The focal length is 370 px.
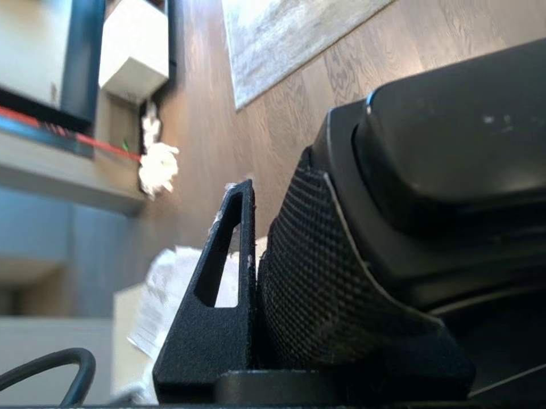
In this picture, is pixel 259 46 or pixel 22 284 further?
pixel 22 284

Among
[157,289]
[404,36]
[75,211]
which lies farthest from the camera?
[75,211]

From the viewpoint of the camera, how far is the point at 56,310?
3217mm

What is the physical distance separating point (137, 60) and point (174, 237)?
1284 millimetres

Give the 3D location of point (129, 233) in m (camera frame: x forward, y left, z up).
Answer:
(2.700, 1.075, -0.213)

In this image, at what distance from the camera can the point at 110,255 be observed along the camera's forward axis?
2804mm

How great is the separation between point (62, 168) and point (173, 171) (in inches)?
26.94

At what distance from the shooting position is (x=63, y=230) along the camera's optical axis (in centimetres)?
320.4

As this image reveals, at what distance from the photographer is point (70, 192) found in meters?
2.33

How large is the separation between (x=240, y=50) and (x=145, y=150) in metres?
1.04

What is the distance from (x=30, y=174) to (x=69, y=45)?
119.4 cm

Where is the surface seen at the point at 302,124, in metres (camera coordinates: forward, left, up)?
(1.822, -0.143, 0.395)

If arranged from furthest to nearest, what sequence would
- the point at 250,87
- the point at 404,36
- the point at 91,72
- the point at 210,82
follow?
the point at 91,72, the point at 210,82, the point at 250,87, the point at 404,36

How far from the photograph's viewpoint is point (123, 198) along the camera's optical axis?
2559 millimetres

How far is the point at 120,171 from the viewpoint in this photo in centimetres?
259.5

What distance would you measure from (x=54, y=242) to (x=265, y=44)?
2.46m

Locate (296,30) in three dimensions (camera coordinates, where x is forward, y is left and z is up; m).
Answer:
(2.001, -0.124, 0.940)

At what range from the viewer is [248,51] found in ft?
7.35

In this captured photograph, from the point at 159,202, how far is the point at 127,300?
5.622 ft

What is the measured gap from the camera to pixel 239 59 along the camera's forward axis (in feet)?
7.48

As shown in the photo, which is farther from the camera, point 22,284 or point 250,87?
point 22,284

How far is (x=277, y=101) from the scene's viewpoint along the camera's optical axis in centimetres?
197.5

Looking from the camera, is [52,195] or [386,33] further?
[52,195]
